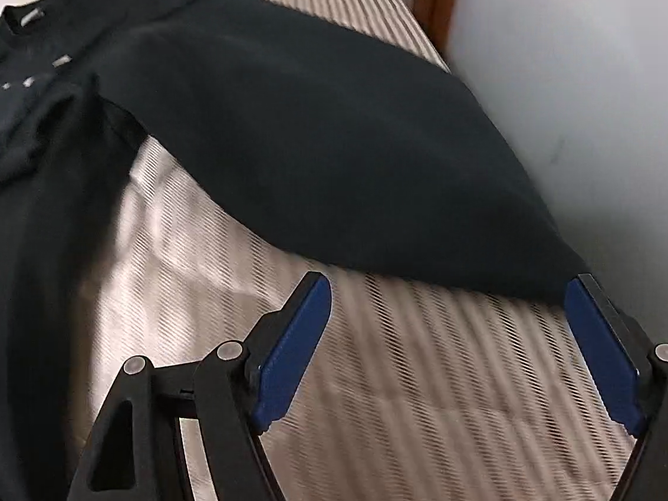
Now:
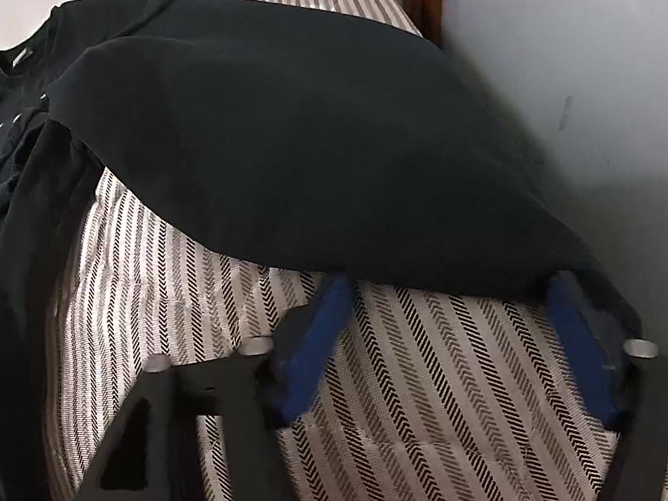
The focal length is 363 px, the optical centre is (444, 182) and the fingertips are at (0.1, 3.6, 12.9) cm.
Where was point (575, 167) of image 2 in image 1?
[563, 198]
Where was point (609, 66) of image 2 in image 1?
[602, 112]
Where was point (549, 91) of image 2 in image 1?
[544, 127]
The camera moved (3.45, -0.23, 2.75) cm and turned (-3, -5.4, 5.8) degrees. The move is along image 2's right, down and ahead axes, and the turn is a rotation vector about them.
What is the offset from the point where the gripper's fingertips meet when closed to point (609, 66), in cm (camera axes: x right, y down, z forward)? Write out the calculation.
In image 1: (602, 112)
Lens distortion: too large to triangulate
Estimated depth ≈ 25.4 cm
Right of the camera ≈ 13.0 cm
Down from the camera ≈ -9.1 cm
From the fingertips = (right, down, depth) − fingertips = (13.0, -9.1, 25.4) − (0.1, 3.6, 12.9) = (12.9, -12.7, 12.5) cm
Would closing now pinch that exact spot? no
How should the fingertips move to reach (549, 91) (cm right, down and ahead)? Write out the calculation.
In image 1: (544, 127)
Lens distortion: small
Corrected for the turn = (544, 127) rotated by (3, 5.4, -5.8) degrees = (576, 93)
Parallax in x = 576 − 549 = 27 px
Pixels from centre = 576 − 444 = 132 px
Depth = (focal length × move right − pixels from centre × move ahead) / parallax = (363 × 3.45 − 132 × 2.75) / 27 = (1252.35 − 363) / 27 = 889.35 / 27 = 32.9 cm
Right of the camera ≈ 10.0 cm
Down from the camera ≈ -8.7 cm
From the fingertips = (right, down, depth) − fingertips = (10.0, -8.7, 32.9) − (0.1, 3.6, 12.9) = (9.9, -12.3, 20.0) cm
Would closing now pinch that exact spot? no
